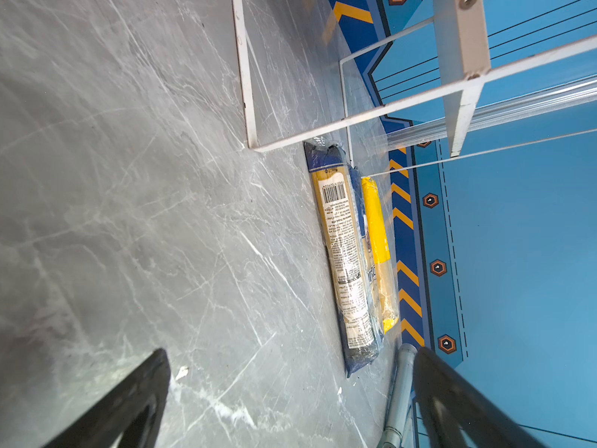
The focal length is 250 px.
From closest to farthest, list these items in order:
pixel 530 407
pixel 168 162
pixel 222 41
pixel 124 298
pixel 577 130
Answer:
1. pixel 124 298
2. pixel 168 162
3. pixel 222 41
4. pixel 530 407
5. pixel 577 130

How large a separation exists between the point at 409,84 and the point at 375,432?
28.96 inches

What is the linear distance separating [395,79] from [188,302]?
2.349ft

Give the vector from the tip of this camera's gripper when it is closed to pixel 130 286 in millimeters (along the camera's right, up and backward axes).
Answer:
(-80, 21, -28)

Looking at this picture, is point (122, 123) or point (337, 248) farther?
point (337, 248)

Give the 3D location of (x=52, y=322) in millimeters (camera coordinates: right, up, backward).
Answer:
(-97, -36, -97)

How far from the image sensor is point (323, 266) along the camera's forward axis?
12.31 inches

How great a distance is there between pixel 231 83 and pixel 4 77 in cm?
13.4

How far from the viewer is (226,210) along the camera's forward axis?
0.182 meters

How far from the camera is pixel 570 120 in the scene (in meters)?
0.682

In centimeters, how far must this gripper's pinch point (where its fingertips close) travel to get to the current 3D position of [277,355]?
13.7

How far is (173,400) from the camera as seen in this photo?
0.137 meters

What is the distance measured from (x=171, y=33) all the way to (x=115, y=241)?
0.126 m

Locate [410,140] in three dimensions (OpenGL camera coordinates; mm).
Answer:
(375, 260, -843)

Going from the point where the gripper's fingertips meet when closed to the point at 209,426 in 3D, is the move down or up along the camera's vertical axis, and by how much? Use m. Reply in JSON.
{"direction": "down", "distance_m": 0.066}

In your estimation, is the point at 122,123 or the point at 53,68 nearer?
the point at 53,68

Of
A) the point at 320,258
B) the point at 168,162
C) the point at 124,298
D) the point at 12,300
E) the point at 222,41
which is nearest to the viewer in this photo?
the point at 12,300

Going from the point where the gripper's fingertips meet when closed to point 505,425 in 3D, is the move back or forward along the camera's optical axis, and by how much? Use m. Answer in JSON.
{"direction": "back", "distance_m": 0.032}

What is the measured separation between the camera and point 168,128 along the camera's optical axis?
0.147 metres

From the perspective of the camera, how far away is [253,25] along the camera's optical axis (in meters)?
0.233

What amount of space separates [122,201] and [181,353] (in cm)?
8.5

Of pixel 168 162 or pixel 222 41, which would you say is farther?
pixel 222 41

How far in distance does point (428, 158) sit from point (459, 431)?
2.886 ft

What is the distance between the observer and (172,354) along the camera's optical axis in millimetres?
138

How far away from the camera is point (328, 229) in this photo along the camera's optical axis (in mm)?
309

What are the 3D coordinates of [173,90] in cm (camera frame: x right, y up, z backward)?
(-7.8, 7.8, -15.3)

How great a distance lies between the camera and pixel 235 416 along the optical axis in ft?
0.568
